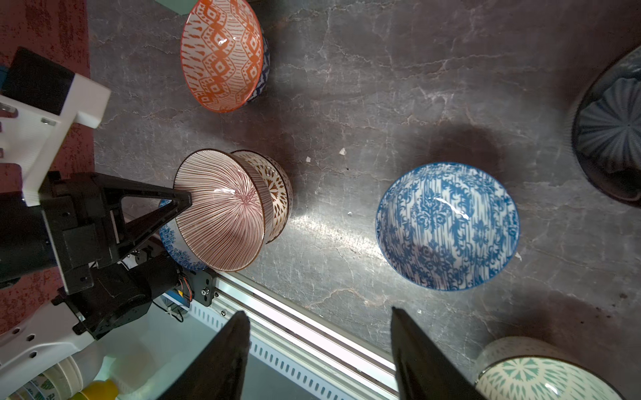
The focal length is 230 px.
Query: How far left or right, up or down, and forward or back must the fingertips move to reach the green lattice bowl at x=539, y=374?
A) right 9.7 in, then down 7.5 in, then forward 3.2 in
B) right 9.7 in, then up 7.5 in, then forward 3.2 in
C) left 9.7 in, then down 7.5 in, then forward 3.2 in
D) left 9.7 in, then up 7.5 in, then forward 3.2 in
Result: A
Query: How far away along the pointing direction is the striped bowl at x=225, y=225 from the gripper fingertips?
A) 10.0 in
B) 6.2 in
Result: B
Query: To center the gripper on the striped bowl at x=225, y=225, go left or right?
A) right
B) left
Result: B
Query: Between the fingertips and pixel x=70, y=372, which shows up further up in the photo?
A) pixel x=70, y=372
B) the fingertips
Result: B
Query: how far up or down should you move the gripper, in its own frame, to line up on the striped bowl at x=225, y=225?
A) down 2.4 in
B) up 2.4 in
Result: A
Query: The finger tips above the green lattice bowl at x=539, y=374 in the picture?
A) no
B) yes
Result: B
